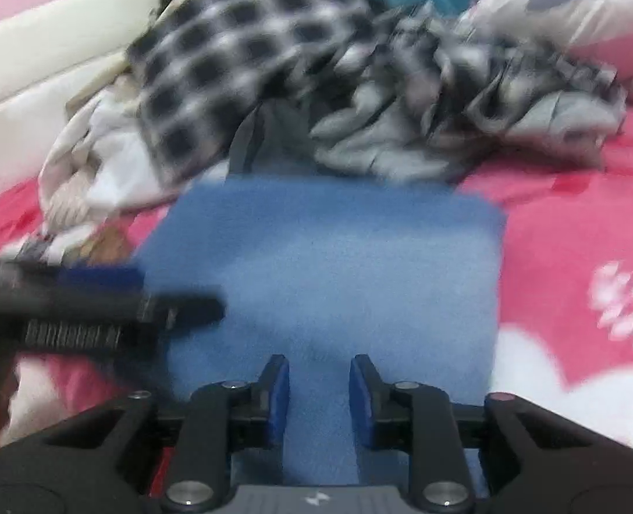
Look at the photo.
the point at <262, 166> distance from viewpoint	432 millimeters
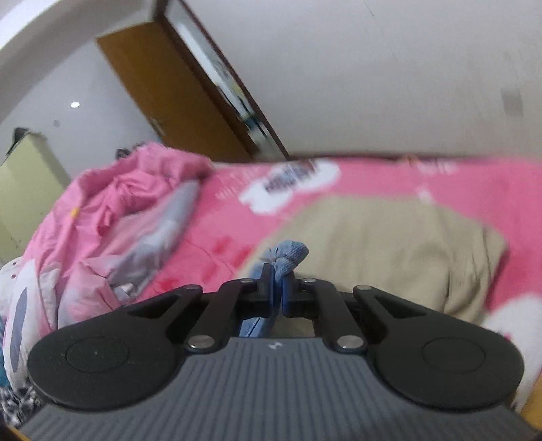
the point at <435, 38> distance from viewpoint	625 millimeters
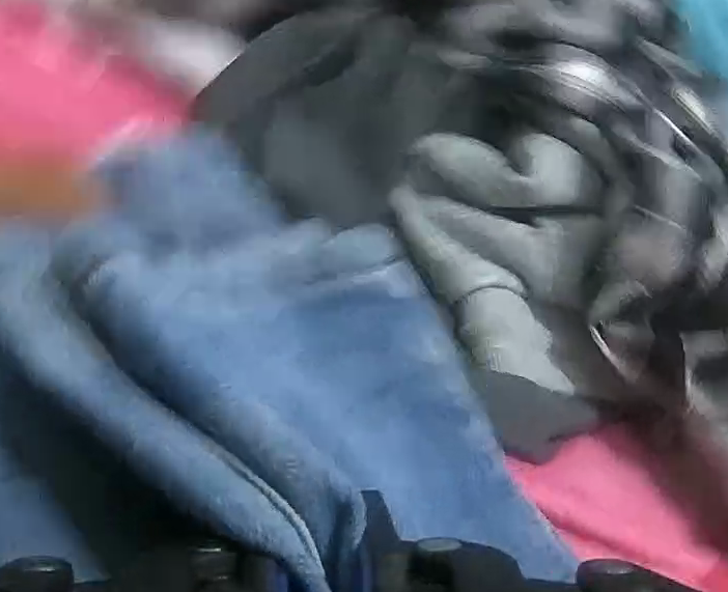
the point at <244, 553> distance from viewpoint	100 millimeters
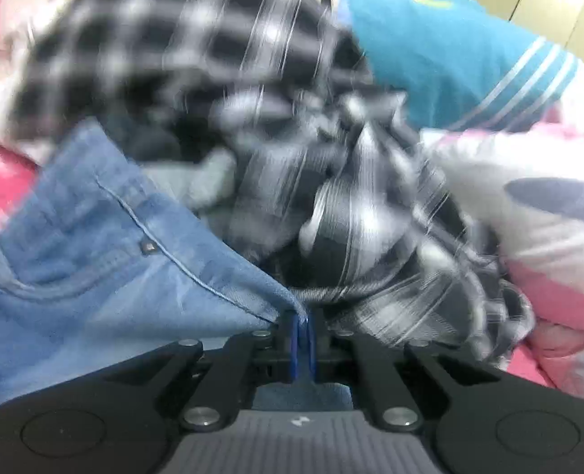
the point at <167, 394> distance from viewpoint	64 millimeters
